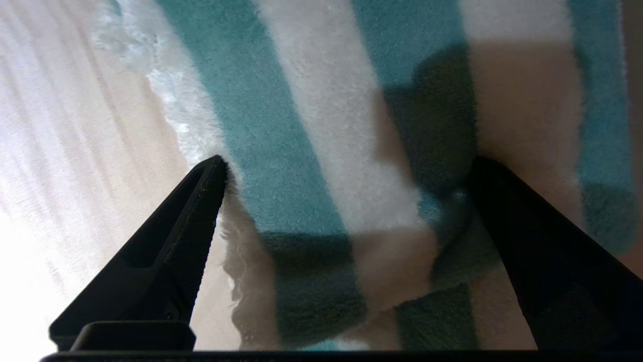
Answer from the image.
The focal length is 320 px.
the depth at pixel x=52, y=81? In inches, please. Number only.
6.4
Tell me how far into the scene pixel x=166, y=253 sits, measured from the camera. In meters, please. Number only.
0.077
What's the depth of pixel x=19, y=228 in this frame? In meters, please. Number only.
0.170
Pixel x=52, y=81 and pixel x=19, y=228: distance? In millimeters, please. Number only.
79
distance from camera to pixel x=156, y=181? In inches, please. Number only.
6.5
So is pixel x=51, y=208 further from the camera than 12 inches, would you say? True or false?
False
